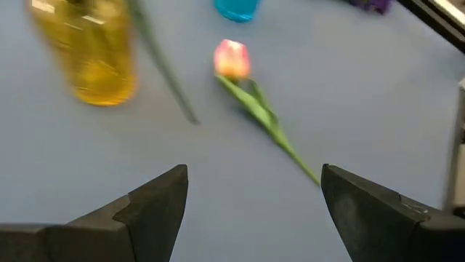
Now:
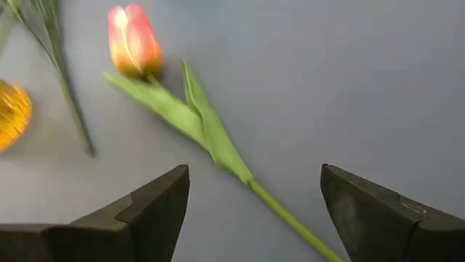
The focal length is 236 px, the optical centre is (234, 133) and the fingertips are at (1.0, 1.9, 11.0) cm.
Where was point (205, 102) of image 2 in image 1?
[270, 106]
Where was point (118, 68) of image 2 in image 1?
[223, 74]
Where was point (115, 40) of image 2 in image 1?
[226, 57]
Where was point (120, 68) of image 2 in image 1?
[226, 74]
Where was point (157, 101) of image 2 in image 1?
[246, 98]
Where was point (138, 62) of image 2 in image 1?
[241, 73]
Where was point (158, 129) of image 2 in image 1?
[238, 117]
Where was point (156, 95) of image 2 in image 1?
[246, 95]
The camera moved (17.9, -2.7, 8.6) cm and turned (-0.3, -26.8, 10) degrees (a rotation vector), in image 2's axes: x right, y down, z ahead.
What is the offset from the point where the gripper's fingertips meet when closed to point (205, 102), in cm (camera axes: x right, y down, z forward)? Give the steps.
In image 1: (270, 106)
Lens distortion: small
Corrected for the turn = (270, 106) rotated by (0.3, 26.8, -10) degrees = (394, 81)
Disparity in x = 394 - 205 = 189 px
Pixels from centre = 394 - 234 = 160 px
Depth = (focal length * move right - pixels from centre * move ahead) / disparity = (236 * 17.9 - 160 * 8.6) / 189 = (4224.4 - 1376) / 189 = 2848.4 / 189 = 15.1 cm
Right of the camera = (x - centre x) * depth / focal length = (205 - 234) * 15.1 / 236 = -1.9 cm
Down from the camera = (y - centre y) * depth / focal length = (102 - 133) * 15.1 / 236 = -2.0 cm
From the fingertips = (right, down, depth) - fingertips = (-1.9, -2.0, 15.1) - (1.0, 1.9, 11.0) = (-2.9, -3.9, 4.1) cm
If I closed now, would that point be between the fingertips? no
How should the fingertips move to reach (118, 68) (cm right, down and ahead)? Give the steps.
In image 1: (223, 74)
Lens distortion: small
Corrected for the turn = (223, 74) rotated by (0.3, 26.8, -10) degrees = (327, 60)
Disparity in x = 327 - 118 = 209 px
Pixels from centre = 327 - 234 = 93 px
Depth = (focal length * move right - pixels from centre * move ahead) / disparity = (236 * 17.9 - 93 * 8.6) / 209 = (4224.4 - 799.8) / 209 = 3424.6 / 209 = 16.4 cm
Right of the camera = (x - centre x) * depth / focal length = (118 - 234) * 16.4 / 236 = -8.1 cm
Down from the camera = (y - centre y) * depth / focal length = (68 - 133) * 16.4 / 236 = -4.5 cm
From the fingertips = (right, down, depth) - fingertips = (-8.1, -4.5, 16.4) - (1.0, 1.9, 11.0) = (-9.1, -6.4, 5.4) cm
If I closed now, would that point be between the fingertips? no
